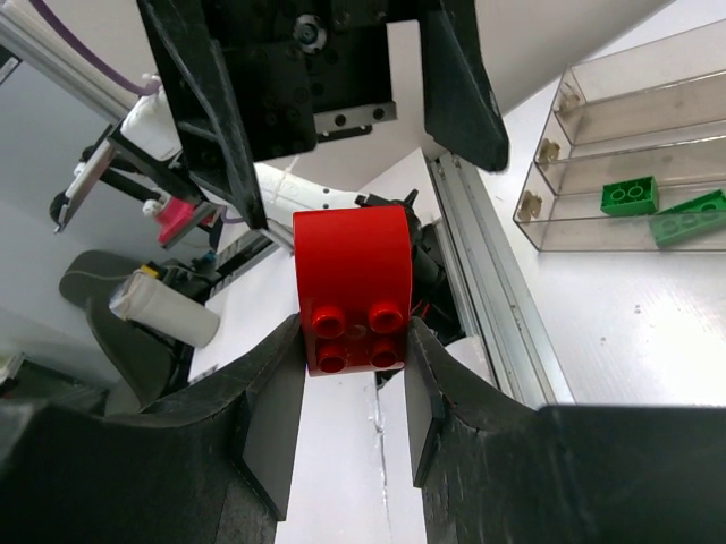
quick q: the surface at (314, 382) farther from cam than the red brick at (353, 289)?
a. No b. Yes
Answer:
b.
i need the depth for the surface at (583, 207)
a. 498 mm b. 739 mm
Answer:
a.
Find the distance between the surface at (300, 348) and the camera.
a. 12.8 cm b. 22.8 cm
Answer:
a.
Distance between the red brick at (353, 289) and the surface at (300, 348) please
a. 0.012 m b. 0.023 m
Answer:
b.
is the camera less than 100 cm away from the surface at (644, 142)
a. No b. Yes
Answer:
b.
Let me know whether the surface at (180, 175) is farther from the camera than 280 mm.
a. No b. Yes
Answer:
b.
